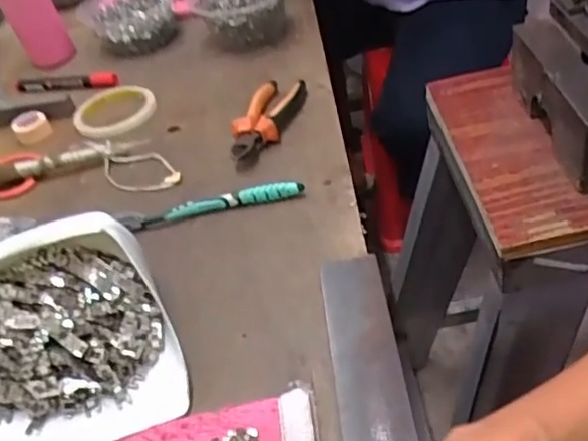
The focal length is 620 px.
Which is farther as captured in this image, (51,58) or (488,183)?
(51,58)

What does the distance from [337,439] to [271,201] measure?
0.862ft

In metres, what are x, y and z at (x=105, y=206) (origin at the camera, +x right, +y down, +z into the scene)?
(-0.198, -0.014, 0.693)

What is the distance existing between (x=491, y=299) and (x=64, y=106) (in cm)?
56.1

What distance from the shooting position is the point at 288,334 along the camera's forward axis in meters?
0.49

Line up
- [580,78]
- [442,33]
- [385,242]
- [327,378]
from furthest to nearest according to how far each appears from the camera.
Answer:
[385,242] > [442,33] > [580,78] > [327,378]

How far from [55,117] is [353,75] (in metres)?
1.65

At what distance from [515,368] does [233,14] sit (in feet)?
1.85

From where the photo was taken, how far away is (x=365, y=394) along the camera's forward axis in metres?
0.42

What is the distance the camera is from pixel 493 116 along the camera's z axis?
0.70 metres

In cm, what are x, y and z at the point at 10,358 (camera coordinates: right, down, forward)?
(-20.7, 10.3, 48.5)

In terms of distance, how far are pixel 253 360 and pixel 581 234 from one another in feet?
1.05

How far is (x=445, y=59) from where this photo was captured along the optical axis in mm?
1389

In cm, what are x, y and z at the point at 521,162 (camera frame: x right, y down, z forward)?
(23.8, -6.0, 62.7)

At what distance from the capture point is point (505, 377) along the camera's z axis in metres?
0.66

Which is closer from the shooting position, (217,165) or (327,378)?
(327,378)

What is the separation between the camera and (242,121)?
680 mm

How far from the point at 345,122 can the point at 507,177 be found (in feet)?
3.91

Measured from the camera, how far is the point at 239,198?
0.61 m

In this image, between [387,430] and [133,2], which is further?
[133,2]

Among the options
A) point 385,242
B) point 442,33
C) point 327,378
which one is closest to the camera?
point 327,378

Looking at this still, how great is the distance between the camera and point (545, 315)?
2.010ft

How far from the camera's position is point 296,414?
1.381ft
